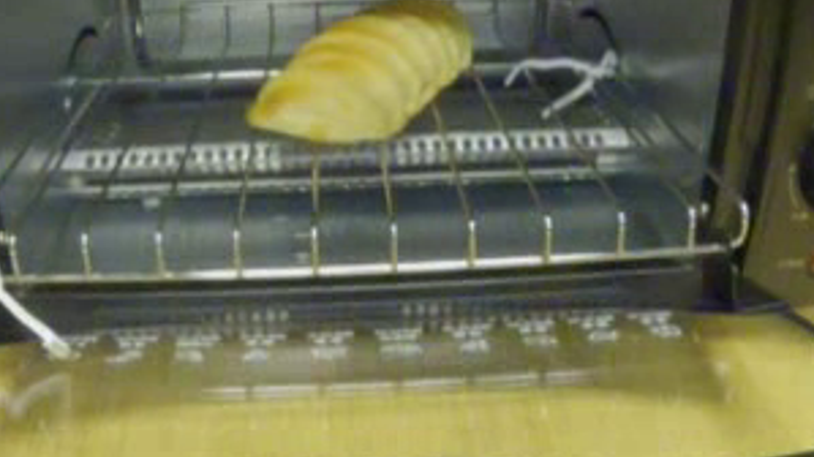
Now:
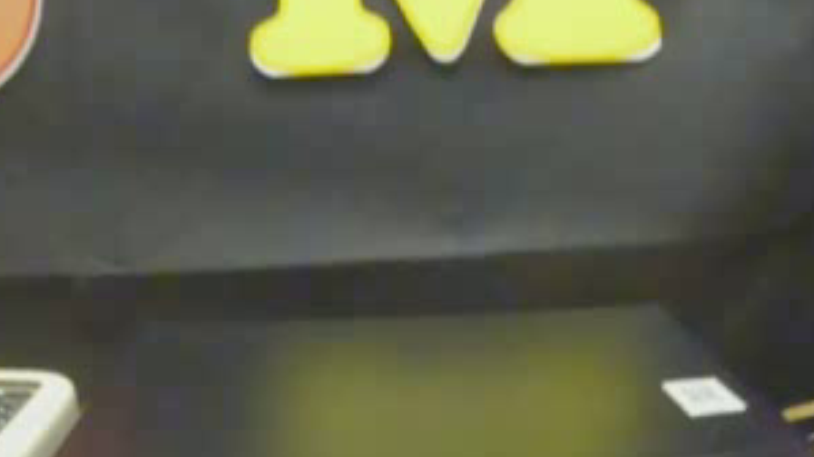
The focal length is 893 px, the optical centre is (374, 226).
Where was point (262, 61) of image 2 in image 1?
out of view
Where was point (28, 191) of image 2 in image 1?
out of view
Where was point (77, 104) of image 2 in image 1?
out of view
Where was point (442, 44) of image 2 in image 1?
out of view
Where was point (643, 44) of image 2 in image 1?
out of view
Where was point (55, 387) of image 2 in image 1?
out of view
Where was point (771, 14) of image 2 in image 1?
out of view
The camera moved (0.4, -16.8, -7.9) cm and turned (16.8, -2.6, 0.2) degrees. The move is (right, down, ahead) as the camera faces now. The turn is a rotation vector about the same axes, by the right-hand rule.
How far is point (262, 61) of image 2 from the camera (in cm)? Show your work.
Match in image 1: out of view, so can't triangulate
Estimated depth ≈ 70.2 cm
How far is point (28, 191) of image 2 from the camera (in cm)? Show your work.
Match in image 1: out of view, so can't triangulate
Estimated depth ≈ 68.7 cm
